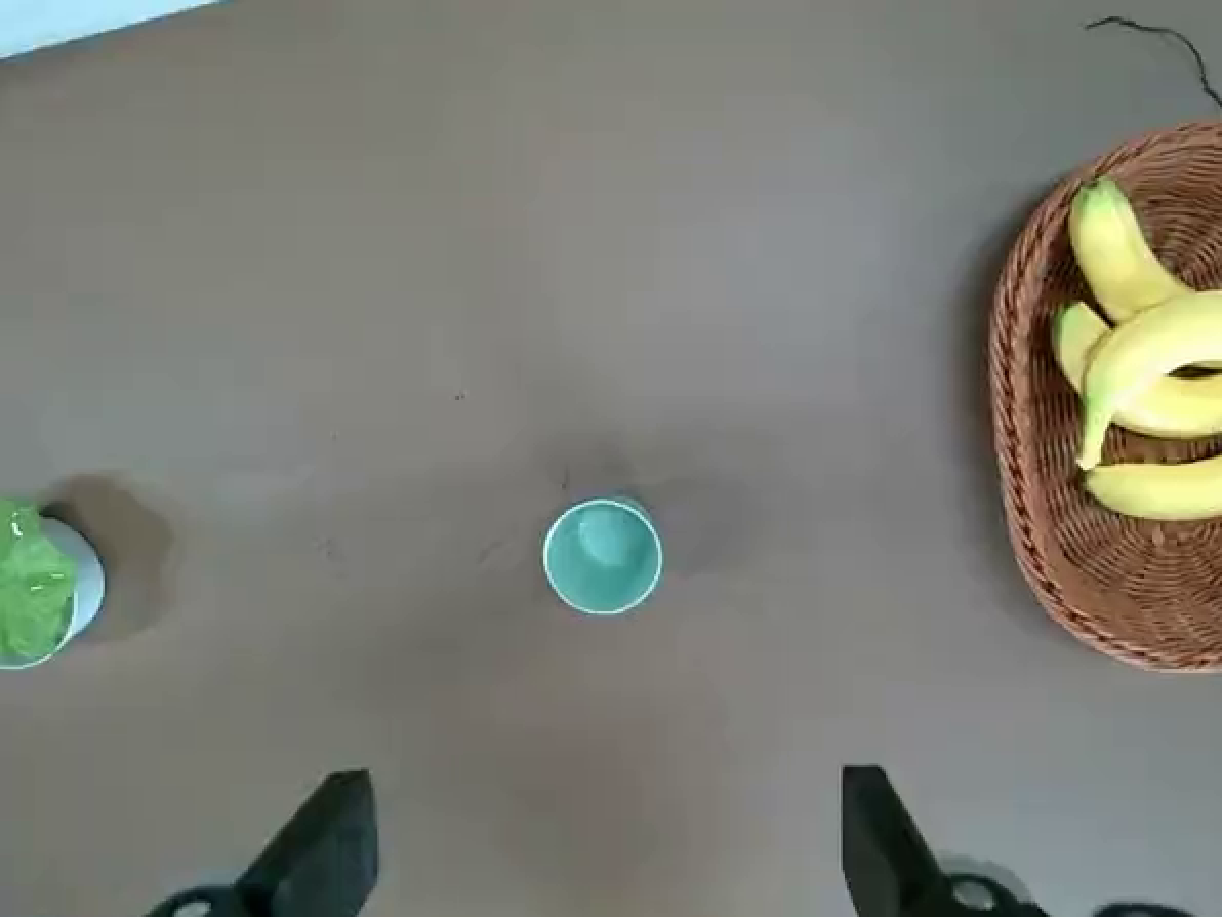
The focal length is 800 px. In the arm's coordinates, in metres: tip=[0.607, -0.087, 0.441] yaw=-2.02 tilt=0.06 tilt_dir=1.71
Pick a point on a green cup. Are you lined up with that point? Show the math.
Green cup: pixel (599, 556)
Where the gripper would land: (680, 480)
Offset right in the picture: about -0.061 m
Offset up in the picture: about -0.056 m
Picture right, in the arm's axes = (cos(yaw), sin(yaw)) = (cos(-2.02), sin(-2.02)) = (-0.434, -0.901)
Picture up, in the arm's axes = (-sin(yaw), cos(yaw)) = (0.901, -0.434)
Move = offset right * picture right + offset up * picture up = -0.061 * (-0.434, -0.901) + (-0.056) * (0.901, -0.434) = (-0.024, 0.079) m
New position = tip + move = (0.607, -0.087) + (-0.024, 0.079) = (0.583, -0.008) m
Length of the move = sqrt((-0.024)^2 + 0.079^2) = 0.083 m
Lined up (within 0.02 m)? 0.083 >= 0.02, so no
